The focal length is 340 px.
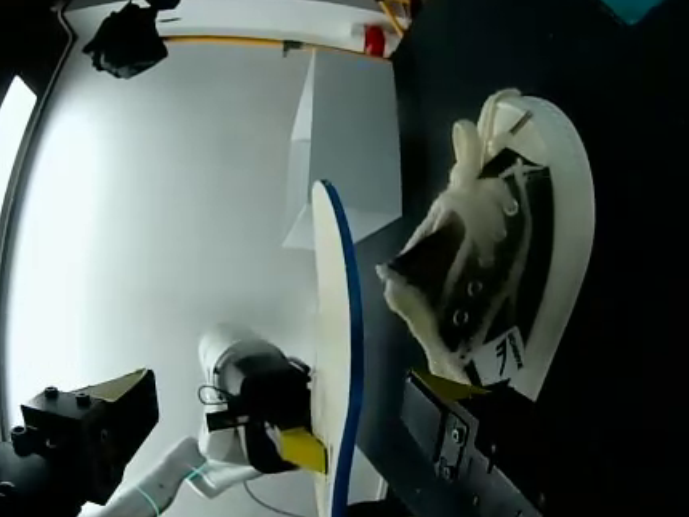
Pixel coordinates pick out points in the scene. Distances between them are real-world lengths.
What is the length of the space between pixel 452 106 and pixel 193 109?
1.74 m

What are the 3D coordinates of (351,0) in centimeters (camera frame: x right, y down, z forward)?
(13.5, -167.3, 174.9)

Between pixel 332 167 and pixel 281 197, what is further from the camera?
pixel 281 197

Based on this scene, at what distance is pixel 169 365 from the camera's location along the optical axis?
1449mm

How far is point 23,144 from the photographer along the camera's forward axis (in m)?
1.26

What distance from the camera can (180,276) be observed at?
152.3 cm

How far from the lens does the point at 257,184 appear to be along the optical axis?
1.68 m

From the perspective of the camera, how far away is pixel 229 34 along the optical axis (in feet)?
6.20

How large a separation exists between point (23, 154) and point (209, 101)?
4.112ft

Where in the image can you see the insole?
(332, 327)

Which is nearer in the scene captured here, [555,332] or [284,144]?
[555,332]

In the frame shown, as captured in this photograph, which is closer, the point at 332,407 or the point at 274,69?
the point at 332,407

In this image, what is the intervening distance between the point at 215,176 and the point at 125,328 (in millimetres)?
922

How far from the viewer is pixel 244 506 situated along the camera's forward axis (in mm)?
1387

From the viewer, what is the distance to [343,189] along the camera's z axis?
0.47m

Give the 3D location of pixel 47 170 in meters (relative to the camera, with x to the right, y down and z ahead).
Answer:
(-1.741, -0.548, 1.391)

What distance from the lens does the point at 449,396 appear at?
90 mm

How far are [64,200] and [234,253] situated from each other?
1.07 m
